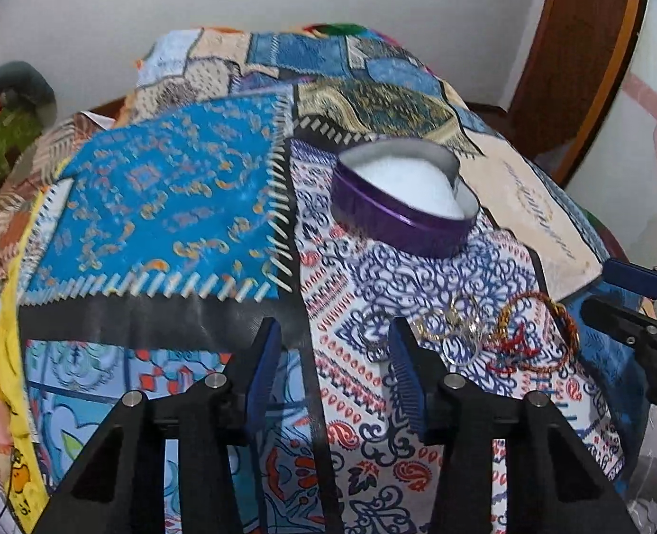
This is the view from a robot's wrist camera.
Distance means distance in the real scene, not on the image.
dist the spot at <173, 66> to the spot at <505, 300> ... 67.1 cm
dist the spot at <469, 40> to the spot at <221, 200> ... 198.9 cm
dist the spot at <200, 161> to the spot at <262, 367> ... 19.7 cm
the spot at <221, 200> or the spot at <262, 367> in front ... the spot at <262, 367>
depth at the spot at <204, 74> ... 45.6 cm
